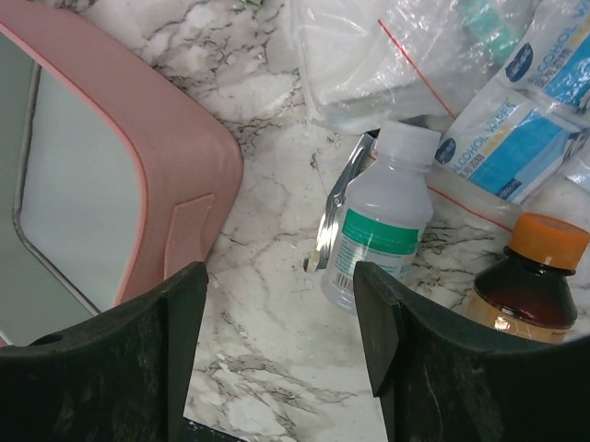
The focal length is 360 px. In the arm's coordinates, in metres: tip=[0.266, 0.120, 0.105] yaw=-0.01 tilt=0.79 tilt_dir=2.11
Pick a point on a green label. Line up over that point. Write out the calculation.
Green label: at (367, 232)
Going straight down, the gripper lands at: (329, 235)
Gap right in the picture ≈ 0.023 m
Gap up in the picture ≈ 0.006 m
Picture right, in the arm's axes = (cos(yaw), sin(yaw)) = (cos(-0.01), sin(-0.01)) = (1.000, -0.010)
Picture up, in the arm's axes = (-sin(yaw), cos(yaw)) = (0.010, 1.000)
Move = gap right × picture right + gap up × picture up = 0.023 × (1.000, -0.010) + 0.006 × (0.010, 1.000) = (0.023, 0.006) m
Goal = tip + move = (0.266, 0.120) + (0.023, 0.006) = (0.289, 0.126) m
Length of the move = √(0.023² + 0.006²) = 0.024 m
Lined up before the move (within 0.02 m)? 0.024 ≥ 0.02, so no
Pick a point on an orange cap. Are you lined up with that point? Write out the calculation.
Orange cap: at (546, 239)
Going straight down, the gripper lands at: (329, 235)
Gap right in the picture ≈ 0.098 m
Gap up in the picture ≈ 0.010 m
Picture right, in the arm's axes = (cos(yaw), sin(yaw)) = (cos(-0.01), sin(-0.01)) = (1.000, -0.010)
Picture up, in the arm's axes = (-sin(yaw), cos(yaw)) = (0.010, 1.000)
Move = gap right × picture right + gap up × picture up = 0.098 × (1.000, -0.010) + 0.010 × (0.010, 1.000) = (0.098, 0.009) m
Goal = tip + move = (0.266, 0.120) + (0.098, 0.009) = (0.364, 0.129) m
Length of the move = √(0.098² + 0.009²) = 0.098 m
Lined up (within 0.02 m)? 0.098 ≥ 0.02, so no
